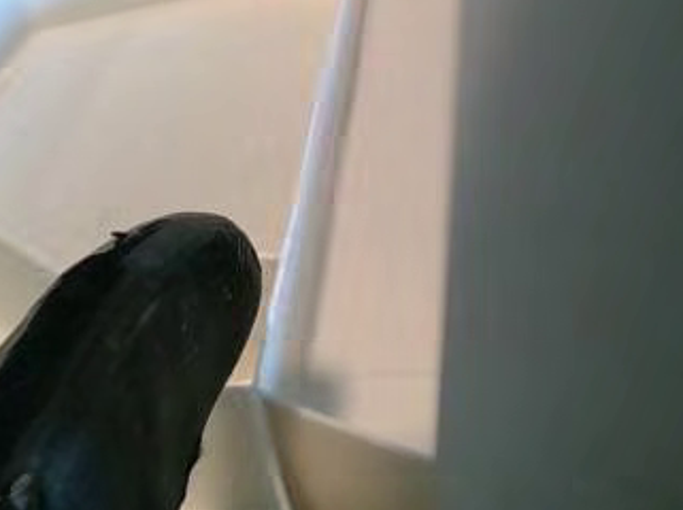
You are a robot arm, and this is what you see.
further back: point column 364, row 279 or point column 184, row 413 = point column 364, row 279
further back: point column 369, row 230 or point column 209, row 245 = point column 369, row 230
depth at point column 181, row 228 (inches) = 3.8
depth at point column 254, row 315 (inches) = 4.1
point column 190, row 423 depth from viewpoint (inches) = 3.5
